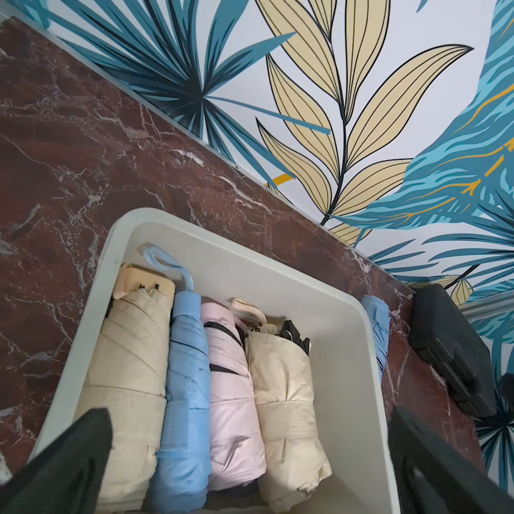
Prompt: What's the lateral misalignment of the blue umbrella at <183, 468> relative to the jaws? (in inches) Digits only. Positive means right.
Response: -1.8

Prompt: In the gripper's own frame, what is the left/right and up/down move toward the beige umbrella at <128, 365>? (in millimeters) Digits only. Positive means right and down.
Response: [-88, 76]

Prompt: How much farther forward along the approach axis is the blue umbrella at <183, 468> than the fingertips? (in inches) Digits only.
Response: 2.3

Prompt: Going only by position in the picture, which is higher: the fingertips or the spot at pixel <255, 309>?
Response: the spot at pixel <255, 309>

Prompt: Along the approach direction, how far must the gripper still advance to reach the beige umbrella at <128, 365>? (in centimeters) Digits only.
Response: 9.5

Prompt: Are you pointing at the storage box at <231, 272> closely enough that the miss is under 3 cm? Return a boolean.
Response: false

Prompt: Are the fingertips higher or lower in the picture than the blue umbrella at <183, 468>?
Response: higher

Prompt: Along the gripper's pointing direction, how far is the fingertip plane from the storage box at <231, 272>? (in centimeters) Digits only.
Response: 18.7

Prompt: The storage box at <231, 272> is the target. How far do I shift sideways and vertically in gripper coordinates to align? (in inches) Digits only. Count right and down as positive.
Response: [-0.6, 2.2]

